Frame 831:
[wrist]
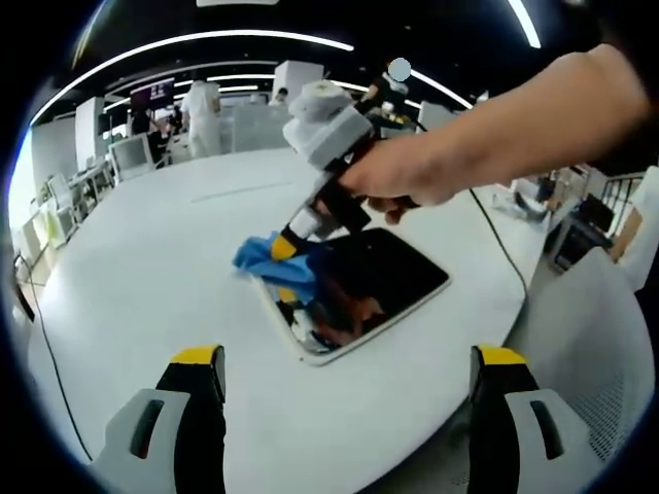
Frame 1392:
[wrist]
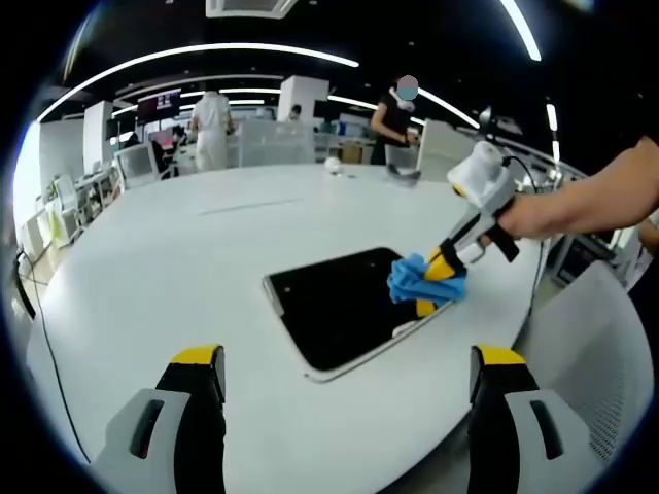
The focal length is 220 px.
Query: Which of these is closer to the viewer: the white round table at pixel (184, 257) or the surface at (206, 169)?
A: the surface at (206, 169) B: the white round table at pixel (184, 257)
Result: B
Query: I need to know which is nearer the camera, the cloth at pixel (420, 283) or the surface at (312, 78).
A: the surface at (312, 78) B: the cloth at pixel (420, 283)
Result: B
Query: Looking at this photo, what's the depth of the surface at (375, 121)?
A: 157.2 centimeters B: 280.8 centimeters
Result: A
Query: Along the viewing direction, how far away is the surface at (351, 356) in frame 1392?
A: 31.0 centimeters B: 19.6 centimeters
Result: B
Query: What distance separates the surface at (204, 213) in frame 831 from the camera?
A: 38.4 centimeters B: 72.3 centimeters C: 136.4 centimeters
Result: A
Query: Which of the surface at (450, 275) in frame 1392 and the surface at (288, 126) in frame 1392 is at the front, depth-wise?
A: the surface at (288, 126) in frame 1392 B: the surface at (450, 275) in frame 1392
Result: B
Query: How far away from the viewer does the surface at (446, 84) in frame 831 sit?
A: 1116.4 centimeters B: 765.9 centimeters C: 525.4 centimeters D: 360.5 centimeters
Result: D
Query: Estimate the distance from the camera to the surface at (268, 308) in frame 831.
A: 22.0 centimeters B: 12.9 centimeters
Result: A
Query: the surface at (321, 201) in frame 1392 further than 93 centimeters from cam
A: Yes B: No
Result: B
